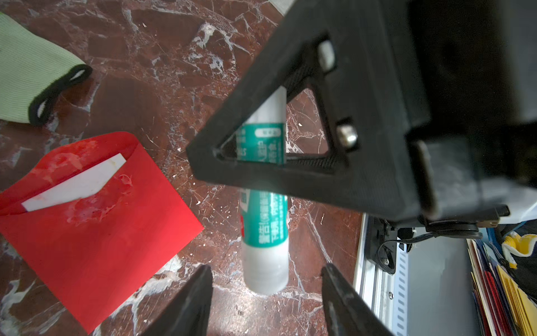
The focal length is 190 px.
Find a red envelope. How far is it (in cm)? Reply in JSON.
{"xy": [98, 243], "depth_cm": 16.1}
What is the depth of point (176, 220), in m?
0.196
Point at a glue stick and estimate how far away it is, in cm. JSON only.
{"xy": [261, 133], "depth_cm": 7.7}
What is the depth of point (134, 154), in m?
0.192
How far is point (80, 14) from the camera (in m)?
0.207
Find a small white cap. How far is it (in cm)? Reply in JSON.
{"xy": [265, 261], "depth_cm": 8.4}
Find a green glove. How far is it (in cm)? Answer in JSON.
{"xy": [53, 64], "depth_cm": 17.3}
